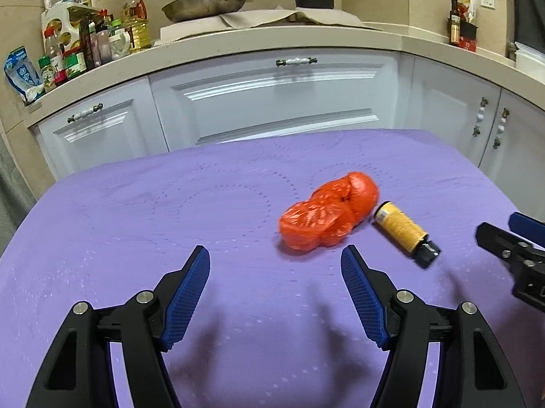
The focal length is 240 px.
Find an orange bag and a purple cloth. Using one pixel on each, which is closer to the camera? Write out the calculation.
Orange bag: pixel (321, 220), depth ≈ 18.0 cm
Purple cloth: pixel (276, 359), depth ≈ 12.8 cm
Depths: 12.8 < 18.0
Closer: purple cloth
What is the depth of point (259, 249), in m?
0.204
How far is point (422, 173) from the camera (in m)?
0.272
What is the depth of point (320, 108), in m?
0.708
